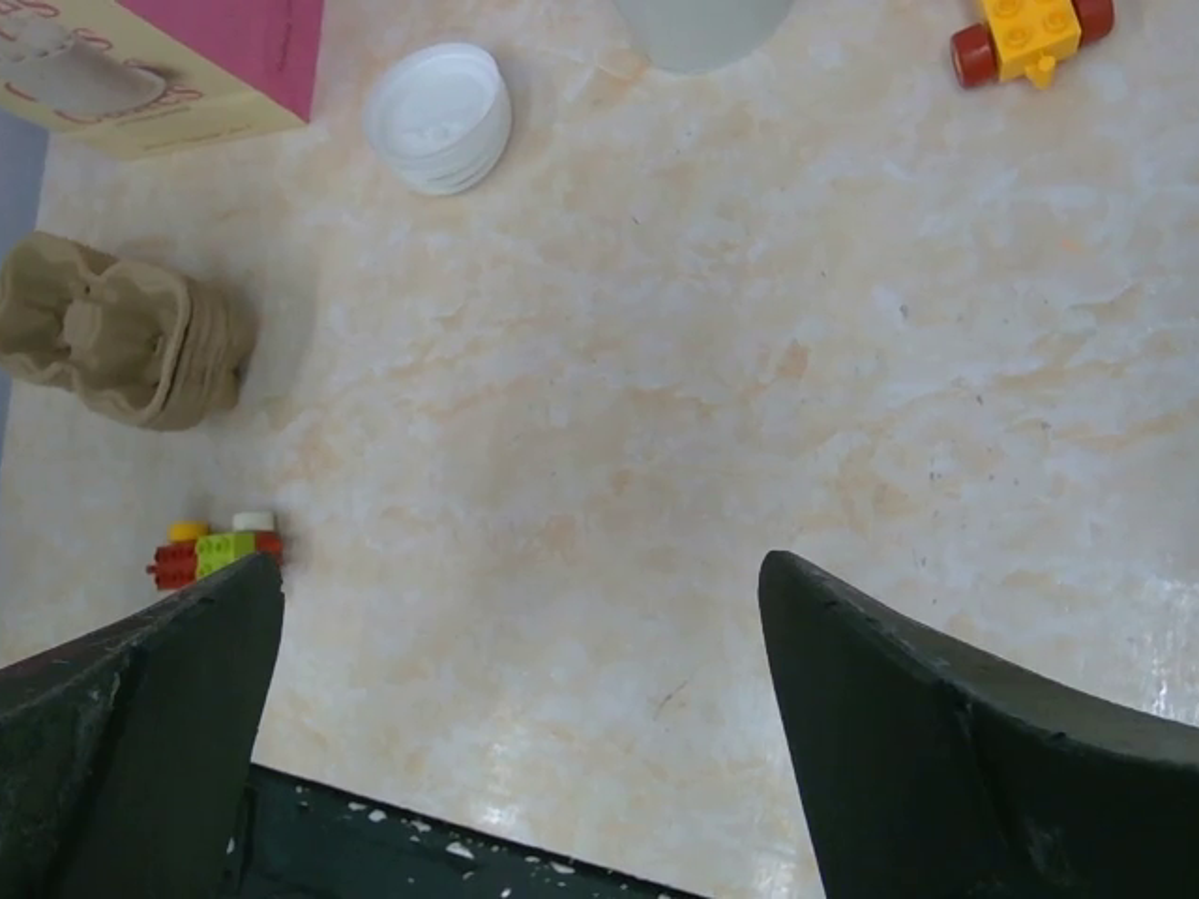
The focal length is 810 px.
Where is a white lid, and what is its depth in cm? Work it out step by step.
Location: (433, 94)
Edge pixels: (381, 155), (478, 48)
Size in the image = sqrt((478 - 381)^2 + (155 - 48)^2) = 144 px
Real size ≈ 8.8 cm
Distance = focal length * real size / size in the image = 810 * 8.8 / 144 = 49.5 cm
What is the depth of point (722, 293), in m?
0.44
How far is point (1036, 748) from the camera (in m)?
0.07
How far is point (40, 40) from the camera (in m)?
0.49
